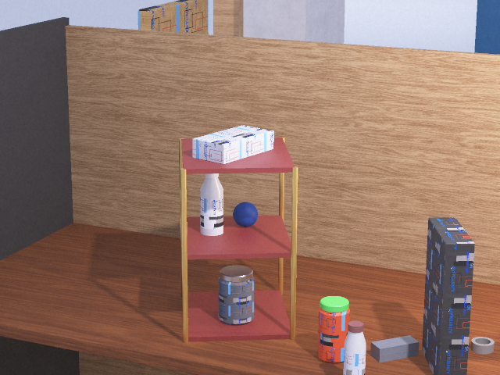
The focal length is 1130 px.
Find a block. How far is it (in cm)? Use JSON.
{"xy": [394, 348], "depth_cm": 234.2}
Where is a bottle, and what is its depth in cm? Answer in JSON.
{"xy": [355, 349], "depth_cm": 218.5}
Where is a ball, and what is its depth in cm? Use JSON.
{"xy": [245, 214], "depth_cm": 253.2}
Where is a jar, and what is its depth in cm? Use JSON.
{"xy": [333, 328], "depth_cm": 230.3}
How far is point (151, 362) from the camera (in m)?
2.384
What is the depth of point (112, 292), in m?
2.712
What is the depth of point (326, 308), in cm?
230.0
